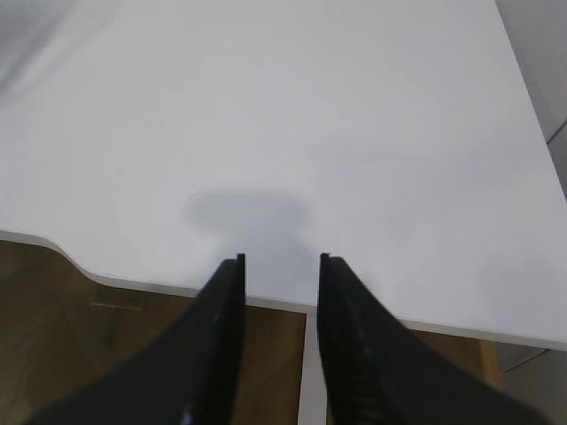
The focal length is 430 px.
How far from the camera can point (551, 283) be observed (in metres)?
0.36

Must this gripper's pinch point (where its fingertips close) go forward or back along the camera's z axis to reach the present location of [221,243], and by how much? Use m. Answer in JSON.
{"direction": "forward", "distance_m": 0.220}

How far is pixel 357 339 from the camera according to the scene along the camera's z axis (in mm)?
79

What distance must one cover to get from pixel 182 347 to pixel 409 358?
3.9cm

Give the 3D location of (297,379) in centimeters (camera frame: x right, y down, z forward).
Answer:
(2.8, 43.2, 102.8)

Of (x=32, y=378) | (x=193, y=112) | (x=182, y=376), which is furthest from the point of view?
(x=32, y=378)

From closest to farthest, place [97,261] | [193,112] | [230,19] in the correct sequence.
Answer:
[97,261] < [193,112] < [230,19]

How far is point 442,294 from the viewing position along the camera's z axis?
340 millimetres

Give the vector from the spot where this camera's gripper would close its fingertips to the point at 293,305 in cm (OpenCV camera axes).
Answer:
(0.7, 5.6, 20.3)

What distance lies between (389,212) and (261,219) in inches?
4.42

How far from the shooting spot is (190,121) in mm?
411

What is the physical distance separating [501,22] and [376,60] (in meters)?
0.21

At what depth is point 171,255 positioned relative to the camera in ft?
1.09

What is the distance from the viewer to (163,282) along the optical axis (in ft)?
1.05

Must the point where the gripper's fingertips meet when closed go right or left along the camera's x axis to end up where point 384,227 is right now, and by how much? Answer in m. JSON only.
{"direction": "right", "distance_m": 0.085}

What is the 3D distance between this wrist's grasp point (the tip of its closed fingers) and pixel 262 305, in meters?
0.21

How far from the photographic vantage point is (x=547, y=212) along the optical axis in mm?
402

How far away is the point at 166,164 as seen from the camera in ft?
1.24

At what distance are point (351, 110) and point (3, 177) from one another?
319 millimetres

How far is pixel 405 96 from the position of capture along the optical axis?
1.546 ft

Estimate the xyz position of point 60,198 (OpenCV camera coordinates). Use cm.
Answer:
(-17.8, 0.2, 34.7)

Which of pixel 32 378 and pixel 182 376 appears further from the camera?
pixel 32 378

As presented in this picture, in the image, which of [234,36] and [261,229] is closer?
[261,229]

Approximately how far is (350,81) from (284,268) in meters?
0.24

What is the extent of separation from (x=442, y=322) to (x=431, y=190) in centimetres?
12.4

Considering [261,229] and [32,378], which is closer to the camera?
[261,229]

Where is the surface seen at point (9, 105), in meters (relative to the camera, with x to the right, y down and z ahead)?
(-0.249, -0.081, 0.395)
